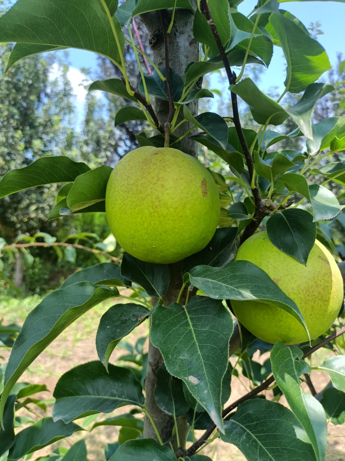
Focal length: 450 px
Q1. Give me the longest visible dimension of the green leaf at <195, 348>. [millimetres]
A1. 81 millimetres

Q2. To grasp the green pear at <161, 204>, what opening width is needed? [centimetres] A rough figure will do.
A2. 8 centimetres

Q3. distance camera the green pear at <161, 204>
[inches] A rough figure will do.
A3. 13 inches

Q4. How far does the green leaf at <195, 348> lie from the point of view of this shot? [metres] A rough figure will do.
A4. 0.28 metres

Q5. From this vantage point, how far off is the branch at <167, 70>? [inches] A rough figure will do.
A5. 15 inches

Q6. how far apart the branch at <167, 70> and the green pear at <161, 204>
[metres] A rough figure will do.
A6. 0.13 metres

